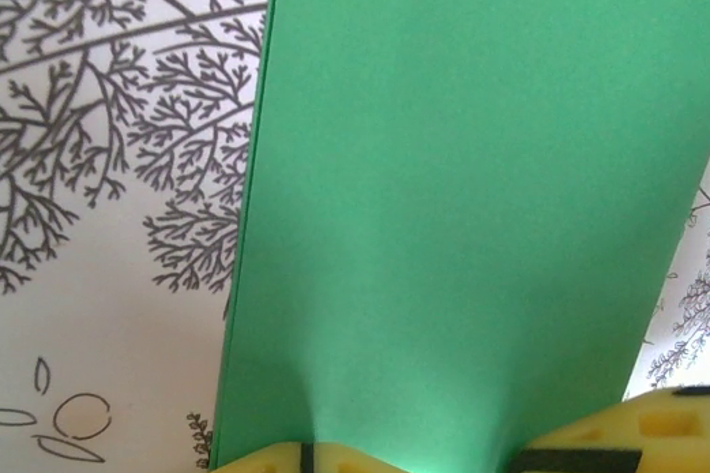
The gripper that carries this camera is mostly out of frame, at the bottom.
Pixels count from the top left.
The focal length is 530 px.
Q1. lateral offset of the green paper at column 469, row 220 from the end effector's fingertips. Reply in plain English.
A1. Taken left-right from the claw, the green paper at column 469, row 220 is located 0.028 m right.

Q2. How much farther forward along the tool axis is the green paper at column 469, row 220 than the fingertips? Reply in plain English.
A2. The remaining forward travel before the fingers are even with the green paper at column 469, row 220 is 0.016 m.

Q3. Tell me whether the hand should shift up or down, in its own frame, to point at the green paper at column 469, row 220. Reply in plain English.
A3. In the gripper's own frame, pointing straight at the green paper at column 469, row 220 requires the gripper to move up.

